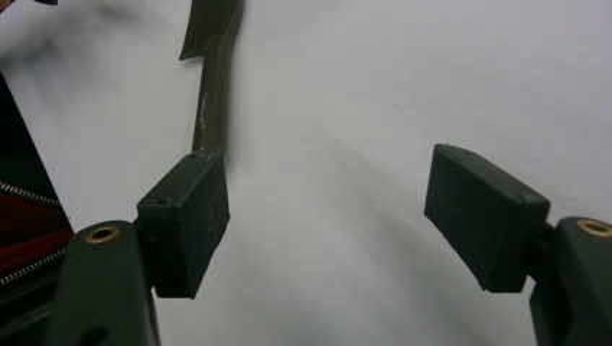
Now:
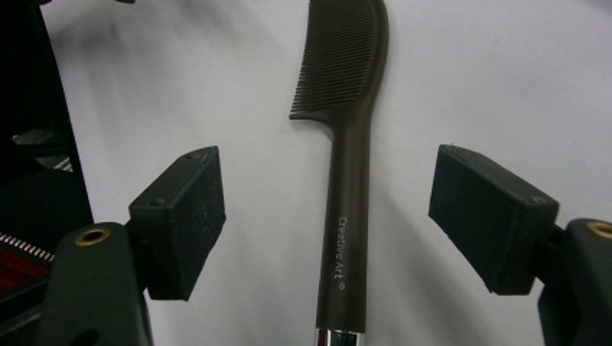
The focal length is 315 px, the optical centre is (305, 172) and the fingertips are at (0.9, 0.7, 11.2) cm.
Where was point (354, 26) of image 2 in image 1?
out of view
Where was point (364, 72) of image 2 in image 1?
[225, 17]
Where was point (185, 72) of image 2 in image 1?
[108, 56]
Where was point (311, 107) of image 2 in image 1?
[193, 47]
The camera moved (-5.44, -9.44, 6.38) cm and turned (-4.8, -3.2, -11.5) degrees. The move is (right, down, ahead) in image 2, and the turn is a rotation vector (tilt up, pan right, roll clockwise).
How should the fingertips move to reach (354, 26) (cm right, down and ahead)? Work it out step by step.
Match in image 1: out of view, so can't triangulate
Depth ≈ 19.0 cm
Right of the camera = (x − centre x) × depth / focal length = (354 − 305) × 19.0 / 315 = 3.0 cm
Down from the camera = (y − centre y) × depth / focal length = (26 − 172) × 19.0 / 315 = -8.8 cm
Offset = (right, down, depth) − fingertips = (3.0, -8.8, 19.0) − (0.9, 0.7, 11.2) = (2.1, -9.5, 7.8) cm
Between the fingers? no
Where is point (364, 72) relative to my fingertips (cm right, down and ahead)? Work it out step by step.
Match in image 1: (225, 17)
Lens distortion: small
Corrected for the turn = (225, 17) rotated by (4.8, 3.2, 11.5) degrees = (276, -27)
Parallax in y = -27 − 72 = -99 px
Pixels from centre = -27 − 172 = -199 px
Depth = (focal length × move down − pixels from centre × move ahead) / parallax = (315 × (-9.44) − (-199) × 6.38) / (-99) = (-2973.6 − (-1269.62)) / (-99) = -1703.98 / (-99) = 17.2 cm
Right of the camera = (x − centre x) × depth / focal length = (364 − 305) × 17.2 / 315 = 3.2 cm
Down from the camera = (y − centre y) × depth / focal length = (72 − 172) × 17.2 / 315 = -5.5 cm
Offset = (right, down, depth) − fingertips = (3.2, -5.5, 17.2) − (0.9, 0.7, 11.2) = (2.3, -6.2, 6.0) cm
Between the fingers? no
